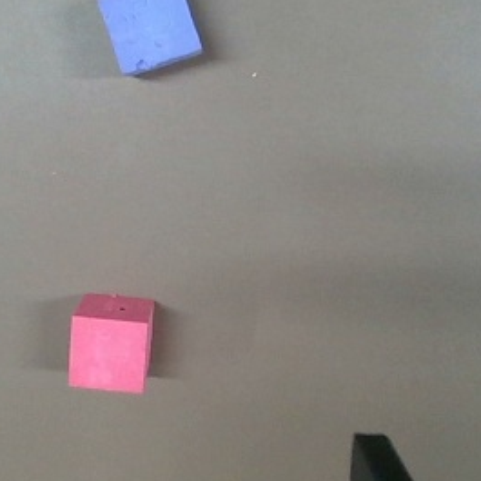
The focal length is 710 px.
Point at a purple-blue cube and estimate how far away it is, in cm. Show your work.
Pixel: (144, 13)
Edge pixels: (111, 37), (189, 11)
Span in pixels = sqrt((189 - 111)^2 + (37 - 11)^2) = 82 px
Actual span: about 5.9 cm
Depth = focal length * actual span / span in pixels = 710 * 5.9 / 82 = 51.1 cm
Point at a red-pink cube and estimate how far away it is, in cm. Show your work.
Pixel: (107, 325)
Edge pixels: (106, 388), (114, 296)
Span in pixels = sqrt((114 - 106)^2 + (388 - 296)^2) = 92 px
Actual span: about 7.5 cm
Depth = focal length * actual span / span in pixels = 710 * 7.5 / 92 = 57.9 cm
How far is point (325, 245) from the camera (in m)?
0.590
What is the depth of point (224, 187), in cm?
58.3
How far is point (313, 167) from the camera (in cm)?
57.9
